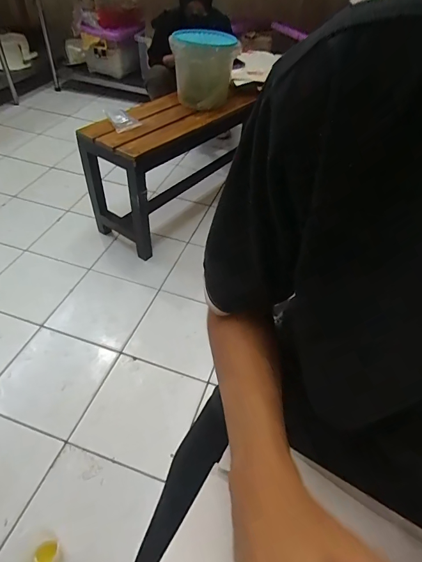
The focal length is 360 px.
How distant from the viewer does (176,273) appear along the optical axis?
149.7 centimetres

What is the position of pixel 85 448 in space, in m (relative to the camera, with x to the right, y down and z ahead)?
(-0.345, 0.463, 0.998)

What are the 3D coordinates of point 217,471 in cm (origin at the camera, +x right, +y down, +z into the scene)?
(0.7, 20.9, 39.6)

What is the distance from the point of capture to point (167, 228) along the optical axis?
1.683 metres

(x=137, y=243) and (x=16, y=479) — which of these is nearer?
(x=16, y=479)

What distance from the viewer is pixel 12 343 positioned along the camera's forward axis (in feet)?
4.052

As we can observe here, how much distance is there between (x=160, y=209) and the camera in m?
1.662

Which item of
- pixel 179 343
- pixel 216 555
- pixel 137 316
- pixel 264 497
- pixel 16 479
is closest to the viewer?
pixel 264 497

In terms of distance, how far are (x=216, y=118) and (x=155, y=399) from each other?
1.062 m

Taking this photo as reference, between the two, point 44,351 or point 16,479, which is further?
point 44,351

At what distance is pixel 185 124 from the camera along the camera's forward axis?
1.346 metres

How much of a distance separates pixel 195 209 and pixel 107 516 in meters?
1.315

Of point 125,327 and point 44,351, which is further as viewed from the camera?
point 125,327

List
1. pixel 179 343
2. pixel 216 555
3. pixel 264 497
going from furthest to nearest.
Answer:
1. pixel 179 343
2. pixel 216 555
3. pixel 264 497

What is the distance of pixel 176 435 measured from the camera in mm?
1037

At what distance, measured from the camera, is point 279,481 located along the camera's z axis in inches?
8.57

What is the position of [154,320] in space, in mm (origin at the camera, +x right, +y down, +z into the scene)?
(-204, 141, 1302)

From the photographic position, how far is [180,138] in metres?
1.281

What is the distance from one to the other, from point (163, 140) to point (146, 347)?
2.348 feet

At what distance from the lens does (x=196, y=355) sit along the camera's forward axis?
121.3cm

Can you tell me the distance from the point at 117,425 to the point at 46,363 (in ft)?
1.091

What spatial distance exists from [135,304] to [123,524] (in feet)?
2.400

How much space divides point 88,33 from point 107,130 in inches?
53.62
